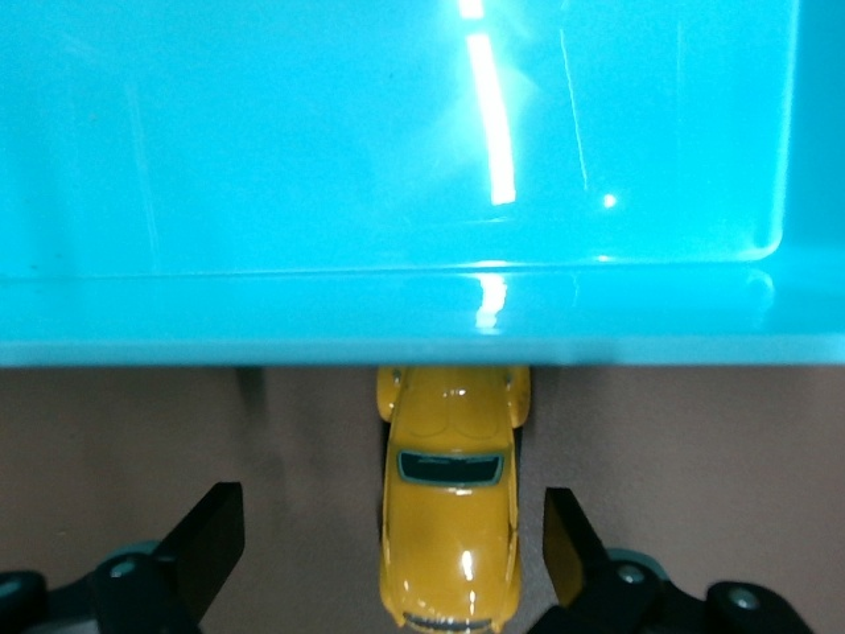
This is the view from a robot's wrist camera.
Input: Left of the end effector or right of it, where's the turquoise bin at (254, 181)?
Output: Left.
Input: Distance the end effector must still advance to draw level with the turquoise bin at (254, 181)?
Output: About 15 mm.
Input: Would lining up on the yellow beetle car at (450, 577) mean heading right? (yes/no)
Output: Yes.
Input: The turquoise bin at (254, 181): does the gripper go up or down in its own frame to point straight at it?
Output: Up.
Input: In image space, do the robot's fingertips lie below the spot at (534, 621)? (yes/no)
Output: No.
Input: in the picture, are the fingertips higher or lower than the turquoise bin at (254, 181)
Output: Lower.
